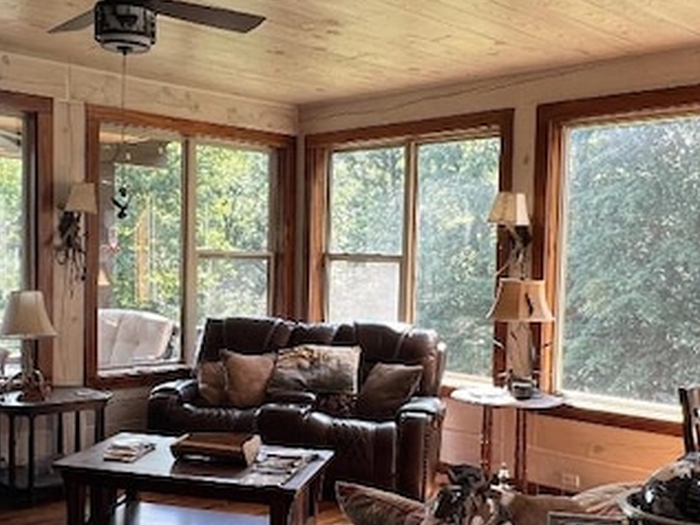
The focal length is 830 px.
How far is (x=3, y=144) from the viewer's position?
5.03m

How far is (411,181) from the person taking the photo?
6038 mm

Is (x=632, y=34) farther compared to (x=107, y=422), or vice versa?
(x=107, y=422)

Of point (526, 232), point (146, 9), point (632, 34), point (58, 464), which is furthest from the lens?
point (526, 232)

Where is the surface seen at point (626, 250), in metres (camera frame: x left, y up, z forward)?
(-1.59, 0.06, 5.01)

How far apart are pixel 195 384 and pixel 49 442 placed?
3.23ft

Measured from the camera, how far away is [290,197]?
6.61m

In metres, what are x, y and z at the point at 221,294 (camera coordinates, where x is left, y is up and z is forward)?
(0.99, -0.25, 6.31)

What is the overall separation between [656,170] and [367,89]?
79.1 inches

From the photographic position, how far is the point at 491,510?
1.75 m

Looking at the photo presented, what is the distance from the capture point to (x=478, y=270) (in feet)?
18.5

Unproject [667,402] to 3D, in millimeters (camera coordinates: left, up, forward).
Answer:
(-1790, -802, 4851)

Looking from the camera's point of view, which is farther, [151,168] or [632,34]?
[151,168]

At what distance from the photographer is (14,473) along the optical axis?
4569 millimetres

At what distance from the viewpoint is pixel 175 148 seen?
19.5 feet

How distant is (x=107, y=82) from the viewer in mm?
5373

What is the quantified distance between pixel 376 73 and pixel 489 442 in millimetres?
2412

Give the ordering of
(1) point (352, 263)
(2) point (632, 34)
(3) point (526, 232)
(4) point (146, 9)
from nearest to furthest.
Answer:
(4) point (146, 9)
(2) point (632, 34)
(3) point (526, 232)
(1) point (352, 263)

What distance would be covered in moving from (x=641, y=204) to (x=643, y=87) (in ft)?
2.14

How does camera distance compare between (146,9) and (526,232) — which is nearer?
(146,9)

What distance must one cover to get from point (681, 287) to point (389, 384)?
173 centimetres

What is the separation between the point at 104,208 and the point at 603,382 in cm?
337

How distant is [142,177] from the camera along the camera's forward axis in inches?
227
